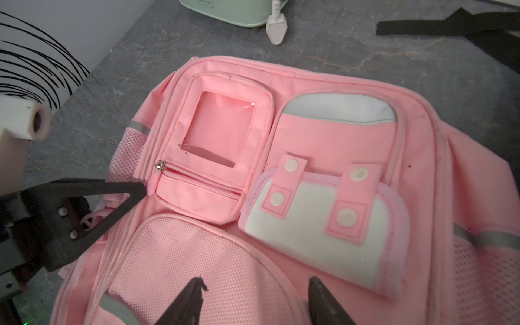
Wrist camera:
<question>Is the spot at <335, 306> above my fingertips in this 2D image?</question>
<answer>No.</answer>
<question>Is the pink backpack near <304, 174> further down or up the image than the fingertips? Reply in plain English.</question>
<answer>The pink backpack near <304, 174> is further up in the image.</answer>
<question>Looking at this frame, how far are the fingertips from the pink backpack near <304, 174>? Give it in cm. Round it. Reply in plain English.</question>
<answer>My estimate: 10 centimetres.</answer>
